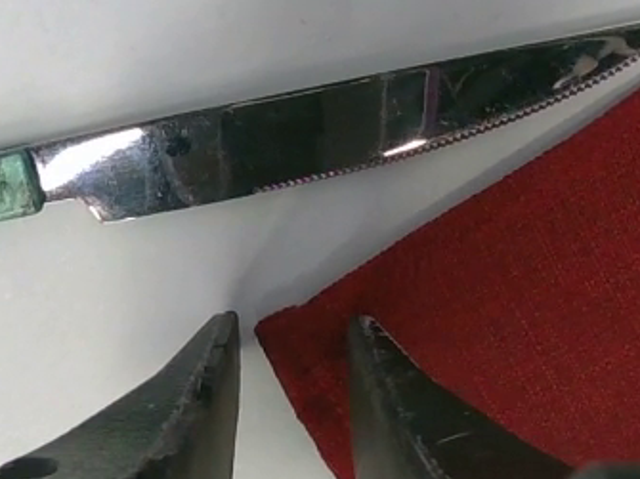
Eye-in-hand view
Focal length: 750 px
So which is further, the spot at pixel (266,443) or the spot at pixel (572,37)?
the spot at pixel (266,443)
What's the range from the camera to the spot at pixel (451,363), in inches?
6.2 inches
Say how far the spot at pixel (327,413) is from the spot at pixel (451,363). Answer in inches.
1.1 inches
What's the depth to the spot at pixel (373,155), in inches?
5.6 inches
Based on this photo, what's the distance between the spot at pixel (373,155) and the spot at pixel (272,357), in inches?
1.8 inches
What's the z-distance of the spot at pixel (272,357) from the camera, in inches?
6.1 inches
